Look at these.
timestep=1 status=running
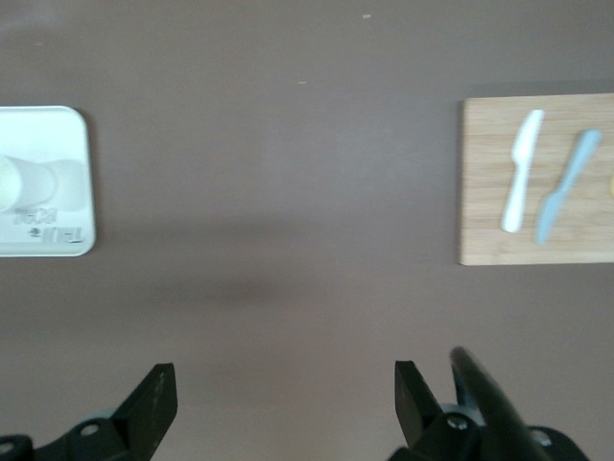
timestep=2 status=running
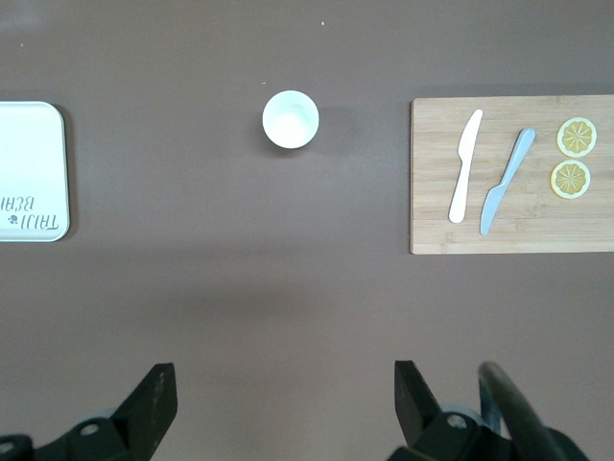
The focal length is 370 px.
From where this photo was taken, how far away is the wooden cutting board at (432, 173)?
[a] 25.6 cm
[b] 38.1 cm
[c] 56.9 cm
[c]
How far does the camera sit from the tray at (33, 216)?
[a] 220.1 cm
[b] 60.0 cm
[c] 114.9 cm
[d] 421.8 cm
[b]
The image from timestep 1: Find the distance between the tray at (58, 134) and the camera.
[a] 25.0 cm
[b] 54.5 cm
[b]
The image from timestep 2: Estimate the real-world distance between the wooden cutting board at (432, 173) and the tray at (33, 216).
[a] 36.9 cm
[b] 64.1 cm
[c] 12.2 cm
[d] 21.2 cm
[b]
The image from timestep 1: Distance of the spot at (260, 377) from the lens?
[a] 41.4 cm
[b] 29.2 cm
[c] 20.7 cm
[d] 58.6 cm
[d]
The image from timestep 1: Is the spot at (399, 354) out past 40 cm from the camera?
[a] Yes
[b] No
[a]
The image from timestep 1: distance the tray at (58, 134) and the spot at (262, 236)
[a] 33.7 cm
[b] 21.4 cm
[a]
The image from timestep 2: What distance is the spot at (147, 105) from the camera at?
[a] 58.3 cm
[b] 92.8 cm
[a]
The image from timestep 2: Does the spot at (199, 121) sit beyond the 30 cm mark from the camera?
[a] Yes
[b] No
[a]
